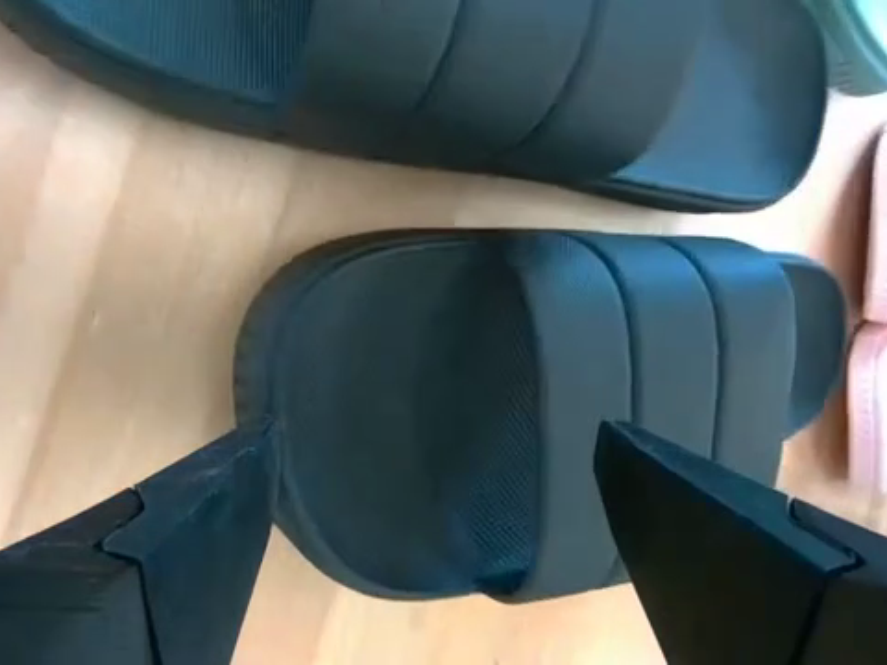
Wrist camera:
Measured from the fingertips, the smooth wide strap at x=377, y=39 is 69mm away.
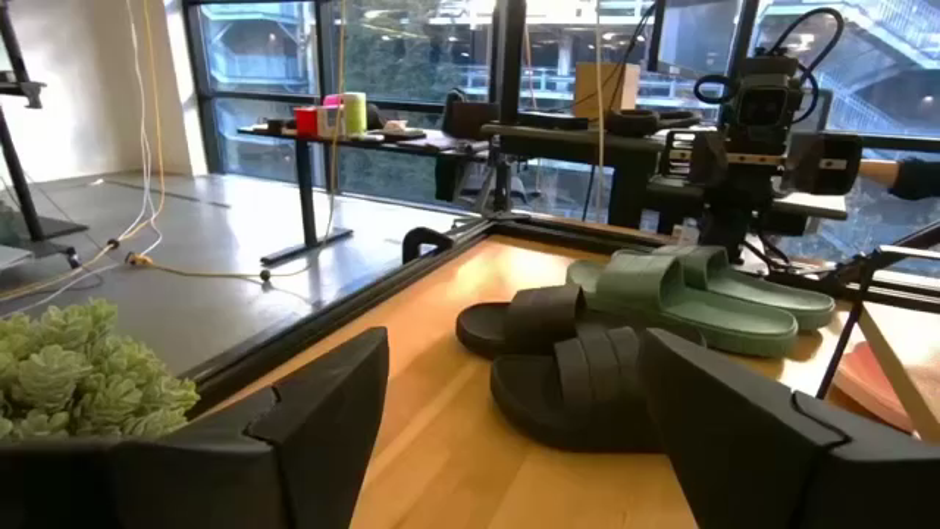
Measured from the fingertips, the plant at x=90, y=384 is 217mm away.
